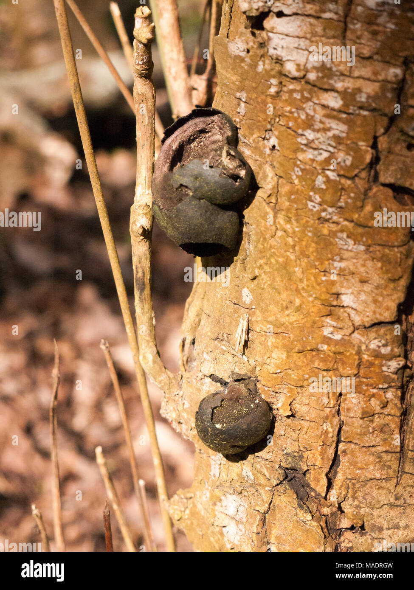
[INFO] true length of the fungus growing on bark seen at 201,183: 0.063 m.
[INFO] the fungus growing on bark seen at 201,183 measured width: 0.042 m.
